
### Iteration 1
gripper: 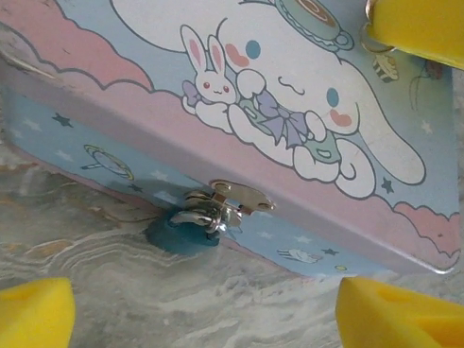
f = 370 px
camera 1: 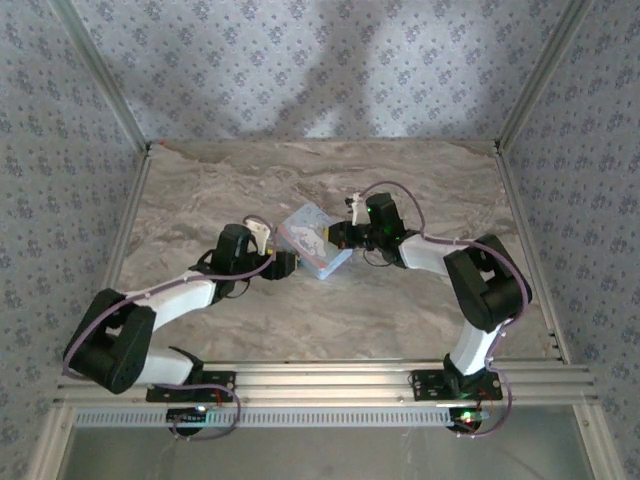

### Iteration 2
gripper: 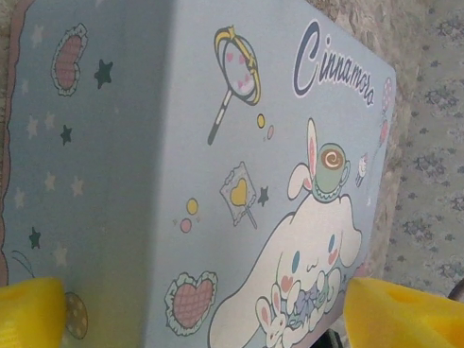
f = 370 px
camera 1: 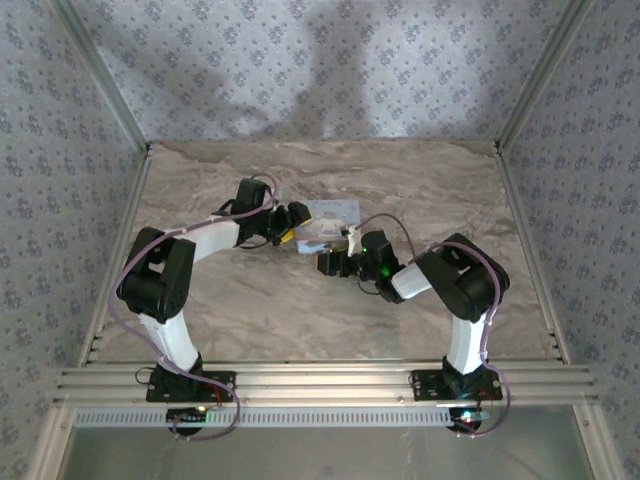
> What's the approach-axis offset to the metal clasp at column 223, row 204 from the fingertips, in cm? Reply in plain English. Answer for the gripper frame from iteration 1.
Along where the gripper points, the separation between its tips and the metal clasp at column 223, row 204 is 3.8 centimeters.
